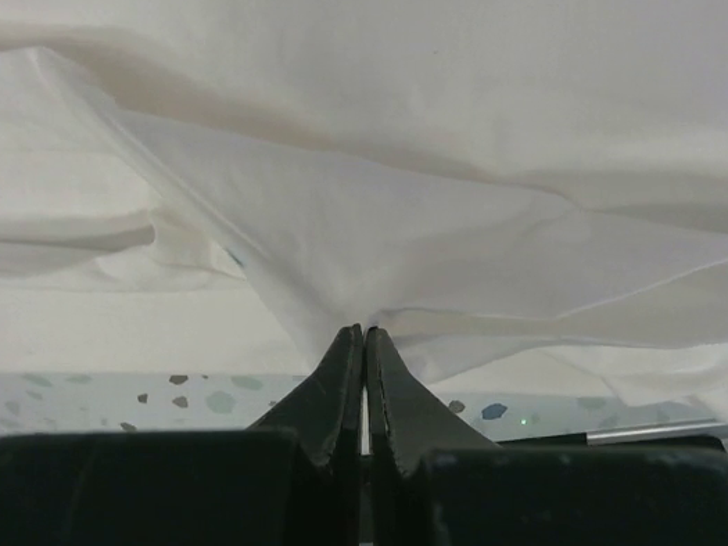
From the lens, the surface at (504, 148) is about 179 mm away.
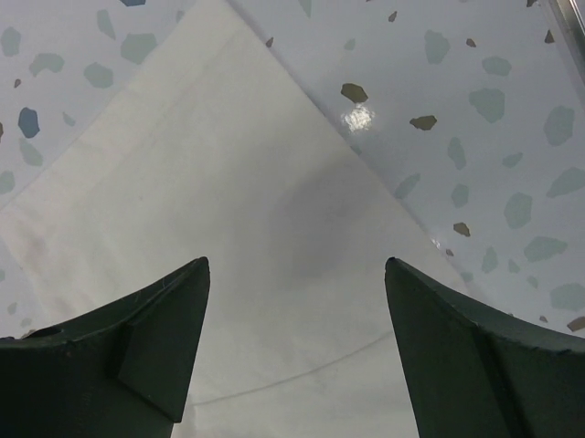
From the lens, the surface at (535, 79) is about 174 mm away.
